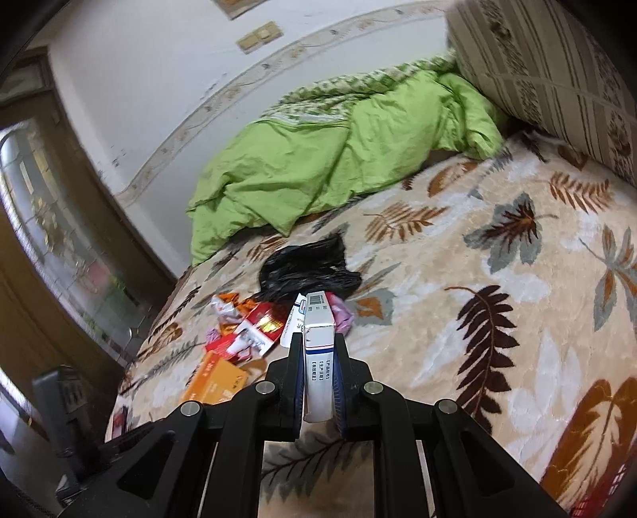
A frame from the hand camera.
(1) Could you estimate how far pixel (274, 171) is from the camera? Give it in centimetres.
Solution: around 59.0 centimetres
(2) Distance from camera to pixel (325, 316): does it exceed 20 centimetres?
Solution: no
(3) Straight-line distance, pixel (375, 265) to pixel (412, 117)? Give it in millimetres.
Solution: around 423 millimetres
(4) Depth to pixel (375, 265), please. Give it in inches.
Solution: around 13.7 inches
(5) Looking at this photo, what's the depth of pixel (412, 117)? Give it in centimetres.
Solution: around 47.4 centimetres
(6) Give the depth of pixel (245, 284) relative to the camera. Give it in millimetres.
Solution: around 517 millimetres
